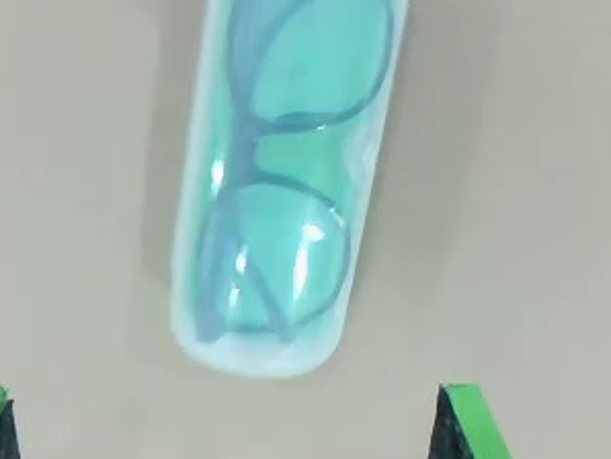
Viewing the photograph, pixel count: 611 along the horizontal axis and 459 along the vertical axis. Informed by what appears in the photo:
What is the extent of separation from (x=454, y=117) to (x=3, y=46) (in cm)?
16.2

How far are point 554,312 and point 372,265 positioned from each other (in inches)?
3.08

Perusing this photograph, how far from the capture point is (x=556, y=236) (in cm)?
27.3

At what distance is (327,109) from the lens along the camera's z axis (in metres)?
0.225

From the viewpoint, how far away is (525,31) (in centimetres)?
24.7

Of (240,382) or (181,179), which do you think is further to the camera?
(240,382)

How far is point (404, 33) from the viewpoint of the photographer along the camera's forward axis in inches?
9.68

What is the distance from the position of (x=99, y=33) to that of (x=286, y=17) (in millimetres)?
70

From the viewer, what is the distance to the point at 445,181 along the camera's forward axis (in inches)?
10.41

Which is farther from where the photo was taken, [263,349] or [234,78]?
[263,349]

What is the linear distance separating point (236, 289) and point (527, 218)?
0.367 ft

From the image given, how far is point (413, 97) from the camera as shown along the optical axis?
25.3 cm

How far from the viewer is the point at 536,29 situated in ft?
0.810

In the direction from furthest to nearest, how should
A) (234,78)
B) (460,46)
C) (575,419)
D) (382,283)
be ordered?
(575,419) > (382,283) > (460,46) > (234,78)

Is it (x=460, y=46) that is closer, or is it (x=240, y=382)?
(x=460, y=46)

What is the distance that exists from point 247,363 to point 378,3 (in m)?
0.129

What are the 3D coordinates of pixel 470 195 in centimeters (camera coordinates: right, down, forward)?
(6.0, -1.2, 26.6)

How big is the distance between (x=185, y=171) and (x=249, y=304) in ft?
0.171

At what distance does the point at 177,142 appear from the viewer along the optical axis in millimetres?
256

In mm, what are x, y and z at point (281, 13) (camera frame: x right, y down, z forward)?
(-7, -65, 215)

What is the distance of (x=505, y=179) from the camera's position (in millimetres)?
265

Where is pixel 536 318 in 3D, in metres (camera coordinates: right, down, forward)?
(0.092, 0.036, 0.285)

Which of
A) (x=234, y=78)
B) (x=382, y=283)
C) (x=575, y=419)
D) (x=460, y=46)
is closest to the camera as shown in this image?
(x=234, y=78)
